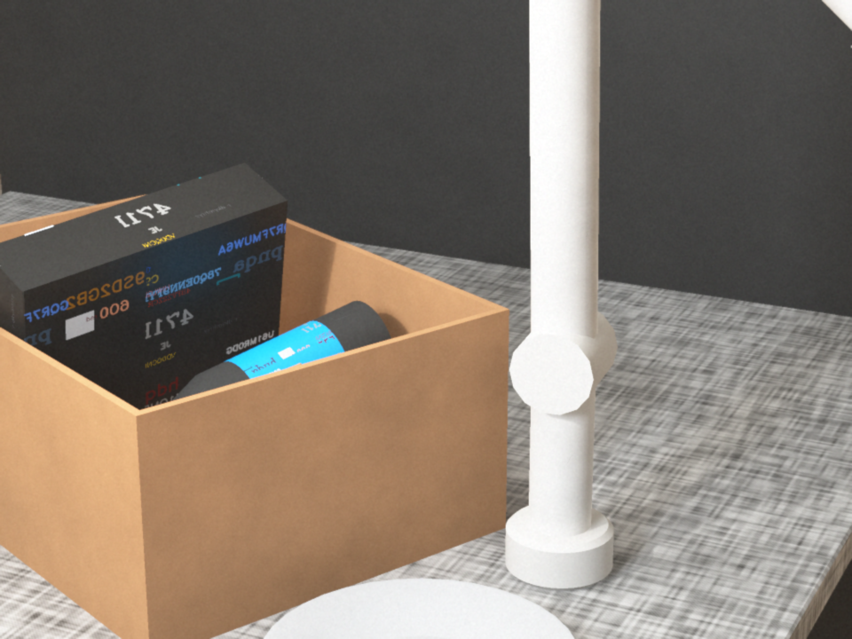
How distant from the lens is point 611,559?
1.318 metres

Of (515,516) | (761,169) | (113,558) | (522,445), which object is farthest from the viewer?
(761,169)

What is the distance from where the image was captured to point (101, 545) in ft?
4.046

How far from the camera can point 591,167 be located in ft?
3.995

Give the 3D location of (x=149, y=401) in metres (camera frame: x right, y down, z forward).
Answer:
(-0.205, 0.061, 1.411)

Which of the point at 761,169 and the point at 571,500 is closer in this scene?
the point at 571,500

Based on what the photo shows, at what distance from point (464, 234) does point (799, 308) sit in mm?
352

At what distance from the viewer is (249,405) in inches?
47.57

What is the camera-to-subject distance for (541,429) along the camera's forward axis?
1279 mm

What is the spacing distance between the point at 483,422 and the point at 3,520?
0.348 metres

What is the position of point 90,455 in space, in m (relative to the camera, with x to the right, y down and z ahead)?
(-0.215, 0.087, 1.217)

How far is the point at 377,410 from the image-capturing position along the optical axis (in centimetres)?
127.9

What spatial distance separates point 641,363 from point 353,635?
547 mm

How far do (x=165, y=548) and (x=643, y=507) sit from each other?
1.301 ft

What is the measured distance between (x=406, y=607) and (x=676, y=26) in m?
0.750

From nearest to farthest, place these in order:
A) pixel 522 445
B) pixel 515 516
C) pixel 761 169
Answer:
1. pixel 515 516
2. pixel 522 445
3. pixel 761 169

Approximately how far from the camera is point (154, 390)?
1.408 m

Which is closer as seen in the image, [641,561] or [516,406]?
[641,561]

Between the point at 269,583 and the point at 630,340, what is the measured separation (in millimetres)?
588

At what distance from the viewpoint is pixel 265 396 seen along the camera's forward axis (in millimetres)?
1215

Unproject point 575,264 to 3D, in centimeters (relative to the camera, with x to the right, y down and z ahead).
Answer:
(9.7, -3.5, 123.3)

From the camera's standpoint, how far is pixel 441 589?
1261mm
